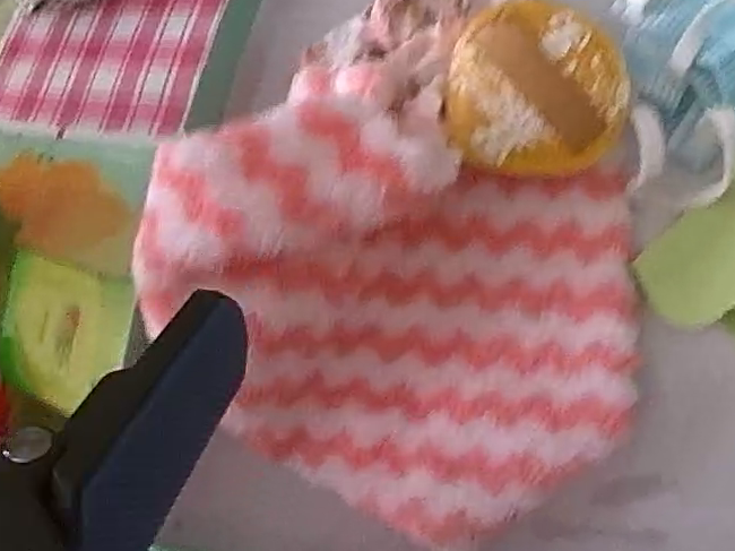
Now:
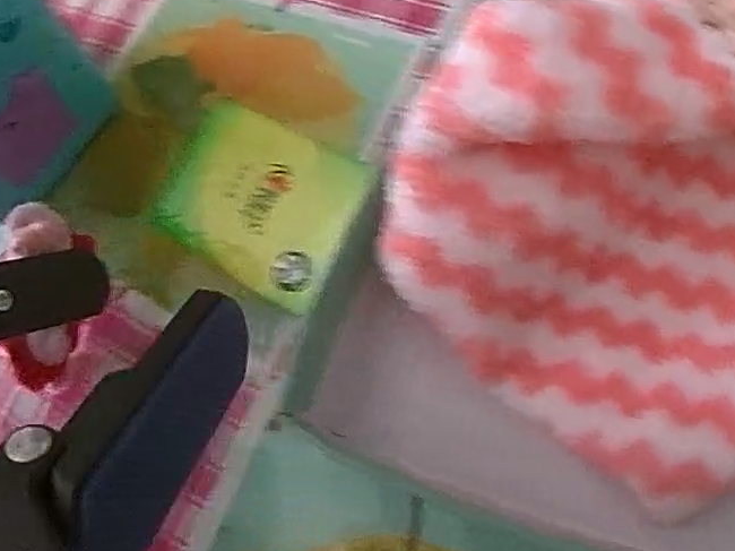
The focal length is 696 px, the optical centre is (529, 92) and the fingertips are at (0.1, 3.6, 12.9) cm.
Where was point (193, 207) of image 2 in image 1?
[19, 353]
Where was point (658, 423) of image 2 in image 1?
[426, 480]
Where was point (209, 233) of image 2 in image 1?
[34, 375]
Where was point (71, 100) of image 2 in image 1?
out of view
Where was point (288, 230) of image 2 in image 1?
[87, 360]
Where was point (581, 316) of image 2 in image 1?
[341, 391]
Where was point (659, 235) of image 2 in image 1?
[400, 300]
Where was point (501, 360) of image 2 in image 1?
[280, 443]
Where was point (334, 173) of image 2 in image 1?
[113, 299]
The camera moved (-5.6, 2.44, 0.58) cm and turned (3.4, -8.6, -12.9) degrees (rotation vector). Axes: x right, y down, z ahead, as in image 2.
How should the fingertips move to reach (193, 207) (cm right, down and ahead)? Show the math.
In image 1: (19, 353)
Lens distortion: too large to triangulate
Depth by eye ≈ 17.7 cm
Right of the camera ≈ -9.4 cm
Down from the camera ≈ 3.2 cm
Offset = (right, down, depth) - fingertips = (-9.4, 3.2, 17.7) - (0.1, 3.6, 12.9) = (-9.5, -0.4, 4.8) cm
Would closing now pinch that exact spot? no
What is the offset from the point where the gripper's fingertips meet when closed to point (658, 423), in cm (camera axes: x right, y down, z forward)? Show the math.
In image 1: (426, 480)
Lens distortion: too large to triangulate
Depth by eye ≈ 14.7 cm
Right of the camera ≈ 3.0 cm
Down from the camera ≈ 7.7 cm
Offset = (right, down, depth) - fingertips = (3.0, 7.7, 14.7) - (0.1, 3.6, 12.9) = (2.9, 4.1, 1.8) cm
Would closing now pinch that exact spot? no
